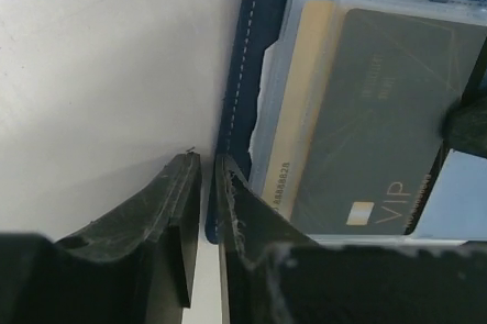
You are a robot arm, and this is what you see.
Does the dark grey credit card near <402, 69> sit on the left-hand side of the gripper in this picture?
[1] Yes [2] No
2
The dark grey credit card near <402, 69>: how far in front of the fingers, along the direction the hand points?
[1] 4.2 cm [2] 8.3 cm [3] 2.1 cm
3
